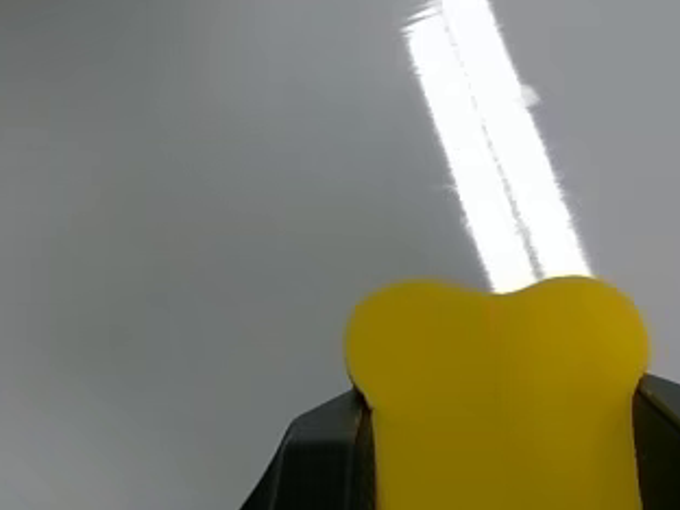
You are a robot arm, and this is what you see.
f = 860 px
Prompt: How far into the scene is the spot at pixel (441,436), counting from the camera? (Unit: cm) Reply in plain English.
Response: The spot at pixel (441,436) sits about 8.4 cm away.

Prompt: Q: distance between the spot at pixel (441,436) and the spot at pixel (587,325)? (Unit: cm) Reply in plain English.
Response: Straight line: 2.1 cm.

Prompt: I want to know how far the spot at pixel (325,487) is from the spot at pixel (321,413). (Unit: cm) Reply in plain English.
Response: ~1.9 cm

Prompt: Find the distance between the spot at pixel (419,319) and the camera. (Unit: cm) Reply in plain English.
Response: That's 9.2 cm.

